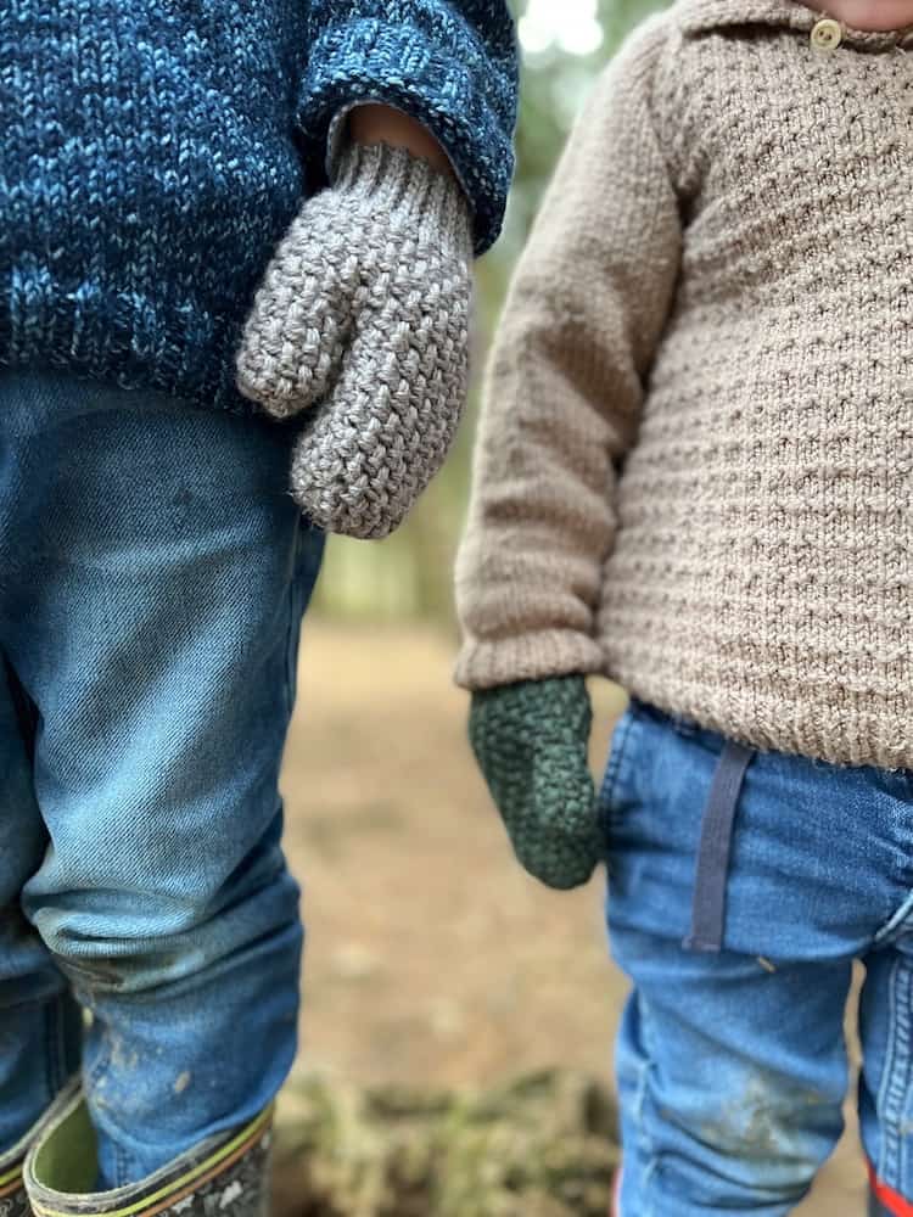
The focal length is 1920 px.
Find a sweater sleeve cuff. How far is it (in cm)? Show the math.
Position in the image: (423, 95)
Endpoints: (315, 44), (513, 153)
Size in pixels = √((513 - 315)² + (153 - 44)²) = 226 px
Actual size ≈ 8.5 cm
Depth = focal length · actual size / size in pixels = 1920 · 8.5 / 226 = 72.2 cm
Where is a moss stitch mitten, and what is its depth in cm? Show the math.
Position in the image: (365, 337)
Endpoints: (347, 531), (387, 147)
Size in pixels = √((387 - 347)² + (531 - 147)²) = 386 px
Actual size ≈ 14.3 cm
Depth = focal length · actual size / size in pixels = 1920 · 14.3 / 386 = 71.1 cm
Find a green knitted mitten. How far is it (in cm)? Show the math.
Position in the image: (542, 773)
Endpoints: (520, 683), (566, 887)
Size in pixels = √((566 - 520)² + (887 - 683)²) = 209 px
Actual size ≈ 9.2 cm
Depth = focal length · actual size / size in pixels = 1920 · 9.2 / 209 = 84.5 cm
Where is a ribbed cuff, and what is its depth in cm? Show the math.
Position in the image: (527, 659)
Endpoints: (457, 667), (601, 649)
Size in pixels = √((601 - 457)² + (667 - 649)²) = 145 px
Actual size ≈ 6.5 cm
Depth = focal length · actual size / size in pixels = 1920 · 6.5 / 145 = 86.1 cm
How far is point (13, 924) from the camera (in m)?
0.807
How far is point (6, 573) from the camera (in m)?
0.741
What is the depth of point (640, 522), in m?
0.869
